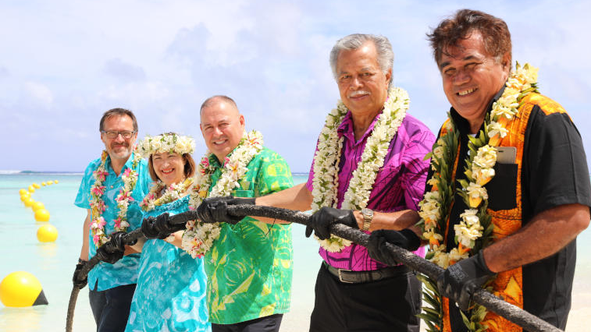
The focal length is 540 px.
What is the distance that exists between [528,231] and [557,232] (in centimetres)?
9

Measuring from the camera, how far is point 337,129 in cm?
328

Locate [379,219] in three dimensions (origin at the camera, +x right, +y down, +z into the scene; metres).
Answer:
(0.42, 0.27, 2.73)

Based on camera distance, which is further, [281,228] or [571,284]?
[281,228]

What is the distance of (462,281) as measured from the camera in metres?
2.00

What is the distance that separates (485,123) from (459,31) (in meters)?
0.39

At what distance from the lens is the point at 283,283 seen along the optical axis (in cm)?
377

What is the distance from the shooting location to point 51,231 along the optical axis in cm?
1631

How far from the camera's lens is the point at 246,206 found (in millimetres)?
3397

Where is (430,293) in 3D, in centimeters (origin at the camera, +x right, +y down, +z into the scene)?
(61, 58, 246)

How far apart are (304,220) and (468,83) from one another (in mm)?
1152

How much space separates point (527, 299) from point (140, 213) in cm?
379

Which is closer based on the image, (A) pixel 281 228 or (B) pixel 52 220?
(A) pixel 281 228

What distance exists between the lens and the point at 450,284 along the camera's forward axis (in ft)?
6.67

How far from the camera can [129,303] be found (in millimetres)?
4781

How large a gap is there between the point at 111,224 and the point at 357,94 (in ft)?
10.3

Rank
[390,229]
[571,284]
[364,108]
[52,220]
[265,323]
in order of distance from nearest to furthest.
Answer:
1. [571,284]
2. [390,229]
3. [364,108]
4. [265,323]
5. [52,220]

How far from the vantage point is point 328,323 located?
309 centimetres

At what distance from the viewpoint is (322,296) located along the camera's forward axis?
316cm

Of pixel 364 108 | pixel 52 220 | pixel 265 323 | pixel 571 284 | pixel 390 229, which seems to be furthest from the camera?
pixel 52 220

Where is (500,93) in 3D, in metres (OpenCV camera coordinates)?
(0.83, -0.29, 2.20)

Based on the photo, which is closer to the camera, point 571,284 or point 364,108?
point 571,284

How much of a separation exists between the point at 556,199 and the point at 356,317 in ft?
4.64
